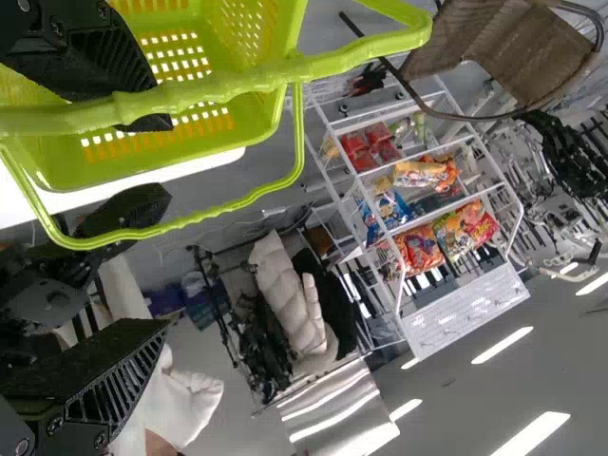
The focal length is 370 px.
**Which has more distance from the camera: pixel x=125, y=199 or pixel x=174, y=395?
A: pixel x=174, y=395 B: pixel x=125, y=199**
A: pixel x=174, y=395

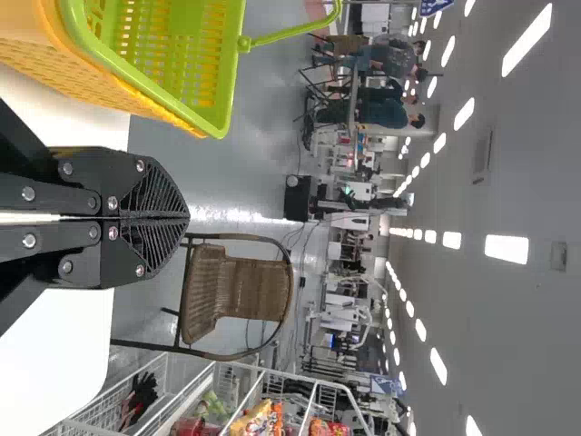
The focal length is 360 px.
**Which has more distance from the camera: pixel x=91, y=143 or pixel x=236, y=170?
A: pixel x=91, y=143 B: pixel x=236, y=170**
B: pixel x=236, y=170

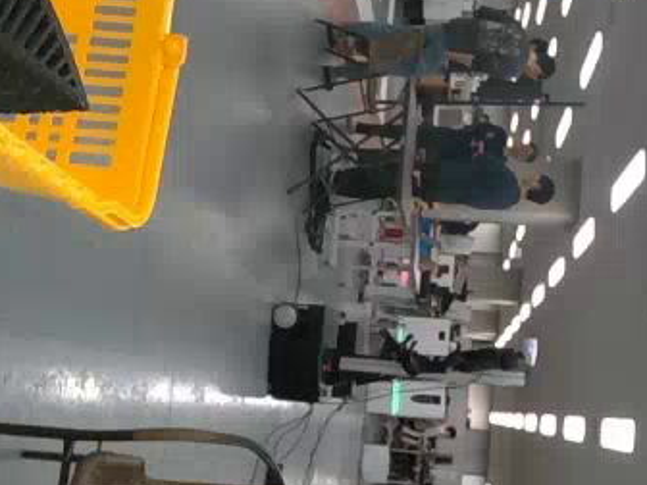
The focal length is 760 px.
**Which has more distance from the camera: pixel x=497, y=255 or pixel x=362, y=183?
A: pixel x=497, y=255 B: pixel x=362, y=183**
A: pixel x=497, y=255

